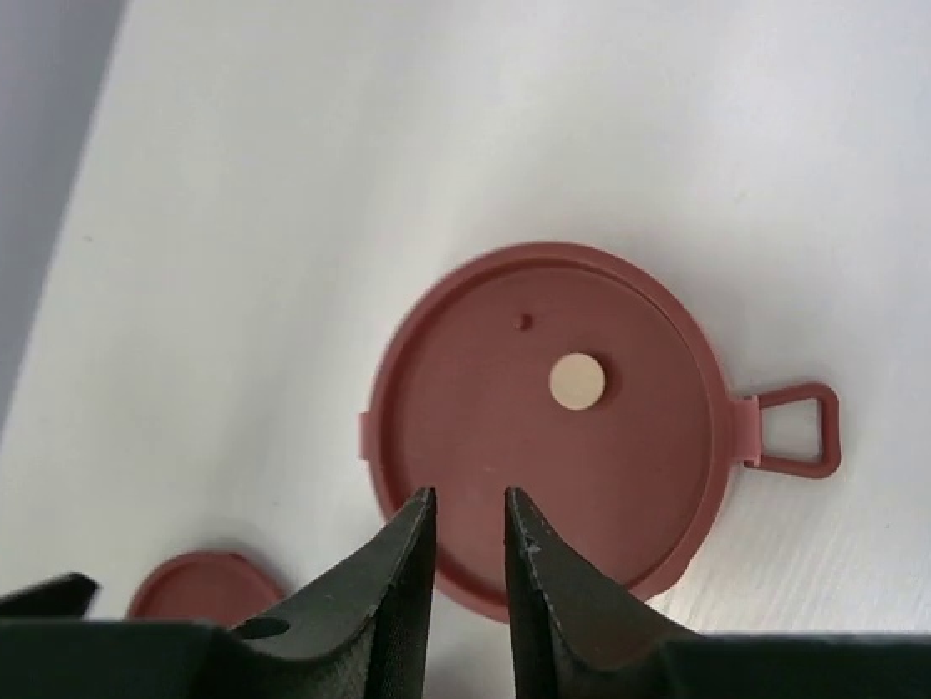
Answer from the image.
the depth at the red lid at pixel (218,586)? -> ~15.4 in.
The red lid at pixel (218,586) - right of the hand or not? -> No.
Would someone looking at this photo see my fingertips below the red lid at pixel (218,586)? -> No.
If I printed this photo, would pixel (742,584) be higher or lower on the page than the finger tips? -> Lower.
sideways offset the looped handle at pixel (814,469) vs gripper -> Right by 5.5 in.
